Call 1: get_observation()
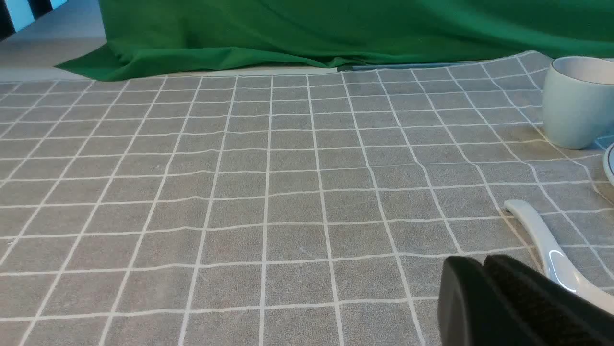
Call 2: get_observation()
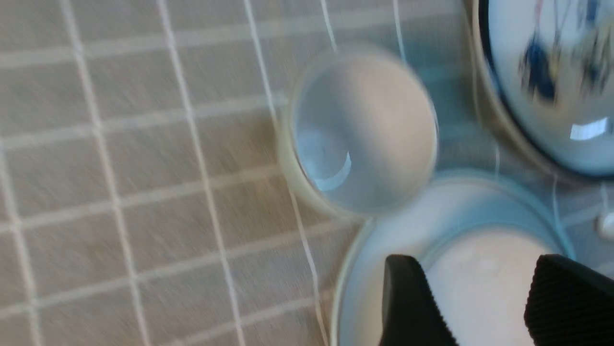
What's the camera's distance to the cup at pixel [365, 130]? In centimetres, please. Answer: 27.6
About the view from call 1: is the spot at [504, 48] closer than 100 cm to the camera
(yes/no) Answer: Yes.
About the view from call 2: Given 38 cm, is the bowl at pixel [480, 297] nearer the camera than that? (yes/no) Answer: Yes.
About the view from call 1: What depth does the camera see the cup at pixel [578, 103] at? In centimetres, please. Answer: 40.3
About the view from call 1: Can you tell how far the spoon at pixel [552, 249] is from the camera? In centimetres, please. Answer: 30.8
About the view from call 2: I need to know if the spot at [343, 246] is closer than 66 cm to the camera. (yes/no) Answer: Yes.
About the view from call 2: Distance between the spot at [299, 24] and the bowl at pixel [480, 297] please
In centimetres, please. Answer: 21.3
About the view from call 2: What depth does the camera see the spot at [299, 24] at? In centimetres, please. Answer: 26.8
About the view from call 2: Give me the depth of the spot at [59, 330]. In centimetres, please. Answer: 22.0
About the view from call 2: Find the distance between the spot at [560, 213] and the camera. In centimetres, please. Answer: 31.9
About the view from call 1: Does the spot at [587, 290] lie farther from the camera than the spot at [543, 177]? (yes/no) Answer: No.
